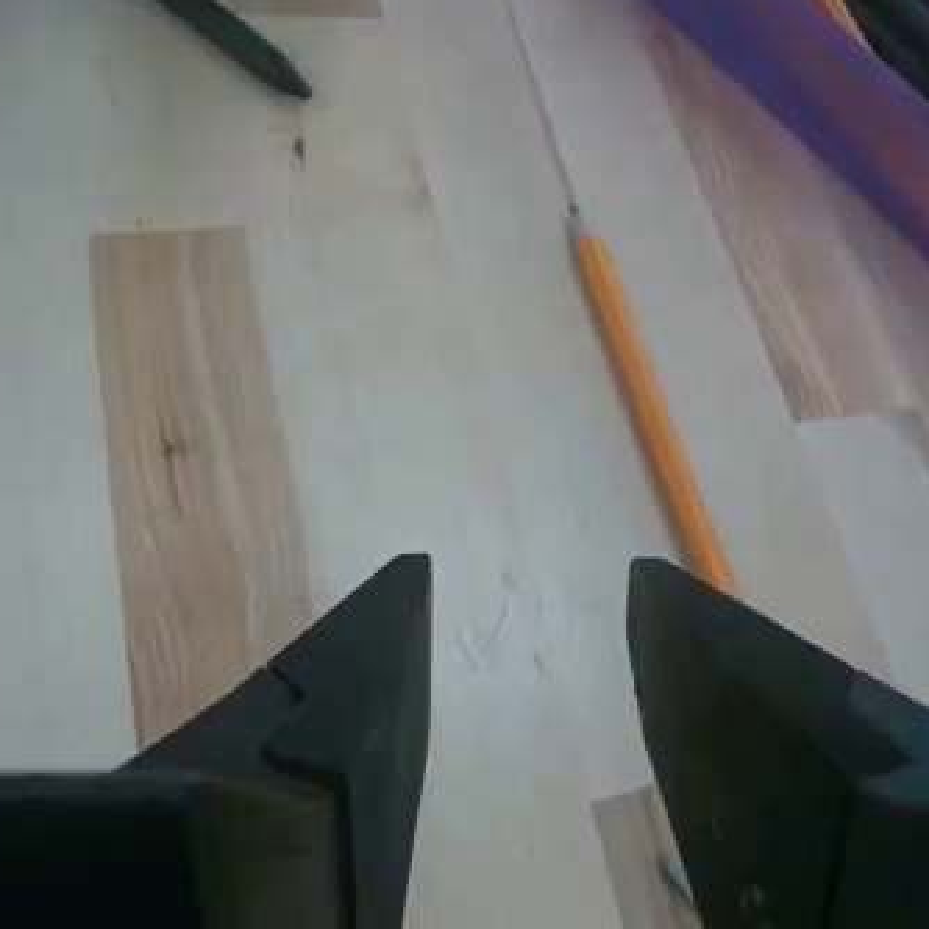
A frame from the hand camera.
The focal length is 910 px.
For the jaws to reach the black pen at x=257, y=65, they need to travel 6.4 centimetres left, 6.4 centimetres up and 17.6 centimetres forward.
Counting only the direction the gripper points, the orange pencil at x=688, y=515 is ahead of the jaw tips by 11.0 centimetres.
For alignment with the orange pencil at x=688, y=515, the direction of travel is right.
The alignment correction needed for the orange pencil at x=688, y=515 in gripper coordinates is 5.0 centimetres right and 4.3 centimetres down.
